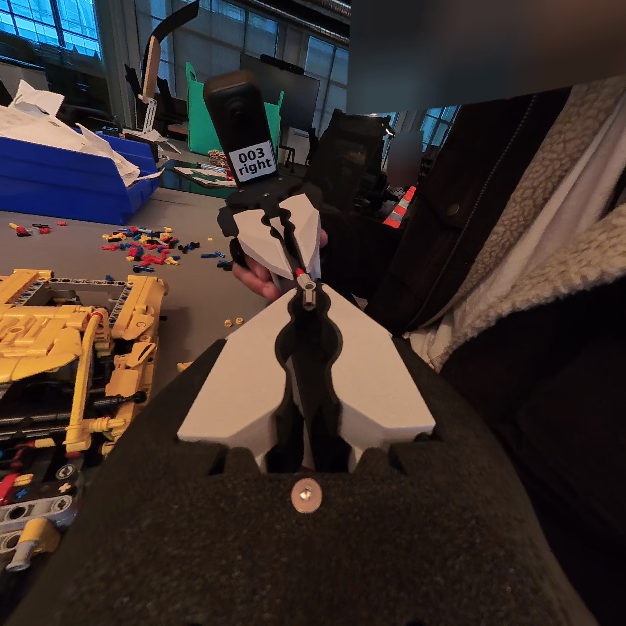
Estimate how far the surface at (467, 257) lies from the surface at (456, 591) in the physical scene. (in mm)
=> roughly 306 mm
i need the depth for the surface at (410, 518)
(in mm)
=> roughly 47 mm
Which of the surface at (183, 199) and the surface at (496, 151) is at the greater distance from the camera?
=> the surface at (183, 199)
